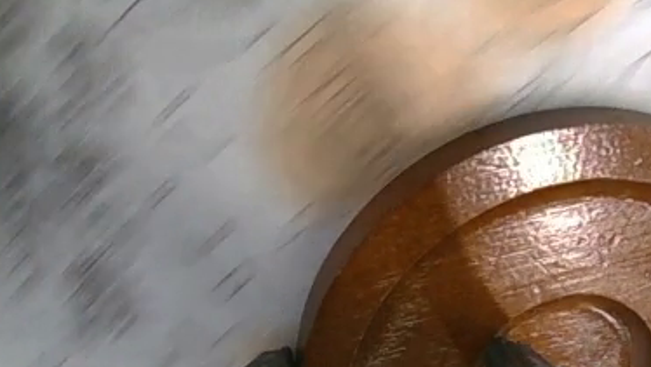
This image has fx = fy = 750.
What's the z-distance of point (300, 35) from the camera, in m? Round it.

0.13 m.

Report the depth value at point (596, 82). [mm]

134 mm.

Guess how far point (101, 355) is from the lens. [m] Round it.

0.15 m.

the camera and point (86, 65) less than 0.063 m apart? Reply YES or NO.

NO.

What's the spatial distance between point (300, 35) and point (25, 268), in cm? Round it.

6 cm.

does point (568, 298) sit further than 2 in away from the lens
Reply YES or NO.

YES.

